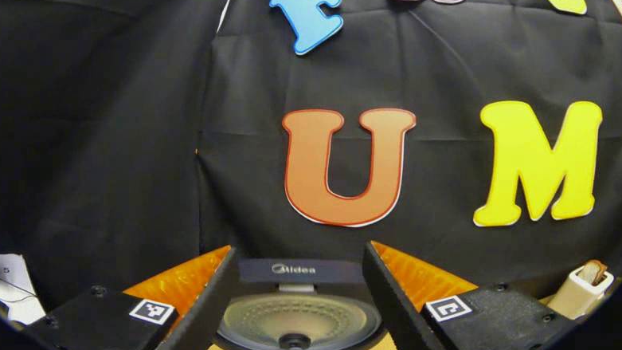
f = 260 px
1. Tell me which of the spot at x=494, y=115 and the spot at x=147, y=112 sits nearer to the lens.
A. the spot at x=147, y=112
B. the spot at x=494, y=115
B
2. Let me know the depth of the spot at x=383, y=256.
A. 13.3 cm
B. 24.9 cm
A
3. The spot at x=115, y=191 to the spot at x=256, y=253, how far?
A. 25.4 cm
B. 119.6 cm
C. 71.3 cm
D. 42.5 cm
D
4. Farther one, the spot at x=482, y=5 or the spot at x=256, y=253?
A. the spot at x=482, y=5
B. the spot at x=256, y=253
B
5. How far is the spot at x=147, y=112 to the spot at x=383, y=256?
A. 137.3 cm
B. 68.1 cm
B
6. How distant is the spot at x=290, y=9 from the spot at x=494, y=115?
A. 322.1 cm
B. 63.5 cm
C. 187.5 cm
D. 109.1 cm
B
